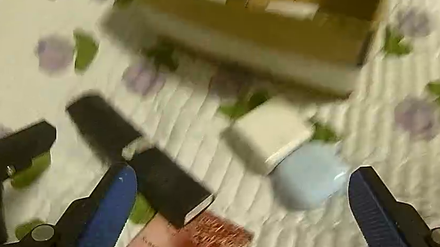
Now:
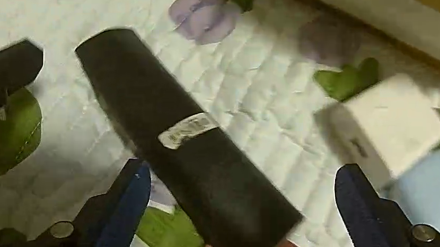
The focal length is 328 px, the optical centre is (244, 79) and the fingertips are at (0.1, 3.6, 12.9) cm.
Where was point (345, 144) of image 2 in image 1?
[240, 149]
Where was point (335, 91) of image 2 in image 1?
[233, 116]
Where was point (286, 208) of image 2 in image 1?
[205, 191]
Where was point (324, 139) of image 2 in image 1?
[227, 147]
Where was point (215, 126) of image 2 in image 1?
[156, 145]
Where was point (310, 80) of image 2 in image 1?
[216, 111]
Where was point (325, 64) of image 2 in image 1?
[226, 100]
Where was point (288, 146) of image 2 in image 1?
[204, 154]
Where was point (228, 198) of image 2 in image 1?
[165, 183]
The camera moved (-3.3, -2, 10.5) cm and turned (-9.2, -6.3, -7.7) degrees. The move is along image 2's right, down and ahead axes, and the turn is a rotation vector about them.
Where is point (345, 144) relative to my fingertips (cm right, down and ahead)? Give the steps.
Match in image 1: (240, 149)
Lens distortion: small
With the camera's turn undone = (240, 149) rotated by (9.2, 6.3, 7.7) degrees = (270, 97)
Shift in x = 270 - 345 = -75 px
Pixels from centre = 270 - 244 = 26 px
Depth = (focal length × move right - pixels from centre × move ahead) / shift = (328 × (-3.3) - 26 × 10.5) / (-75) = (-1082.4 - 273) / (-75) = -1355.4 / (-75) = 18.1 cm
Right of the camera ≈ 5.8 cm
Down from the camera ≈ 3.7 cm
Offset = (right, down, depth) - fingertips = (5.8, 3.7, 18.1) - (0.1, 3.6, 12.9) = (5.7, 0.1, 5.2) cm
Between the fingers? no
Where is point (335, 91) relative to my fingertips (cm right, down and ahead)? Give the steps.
Match in image 1: (233, 116)
Lens distortion: small
With the camera's turn undone = (233, 116) rotated by (9.2, 6.3, 7.7) degrees = (268, 64)
Shift in x = 268 - 335 = -67 px
Pixels from centre = 268 - 244 = 24 px
Depth = (focal length × move right - pixels from centre × move ahead) / shift = (328 × (-3.3) - 24 × 10.5) / (-67) = (-1082.4 - 252) / (-67) = -1334.4 / (-67) = 19.9 cm
Right of the camera ≈ 5.7 cm
Down from the camera ≈ 0.7 cm
Offset = (right, down, depth) - fingertips = (5.7, 0.7, 19.9) - (0.1, 3.6, 12.9) = (5.6, -2.9, 7.0) cm
Between the fingers? no
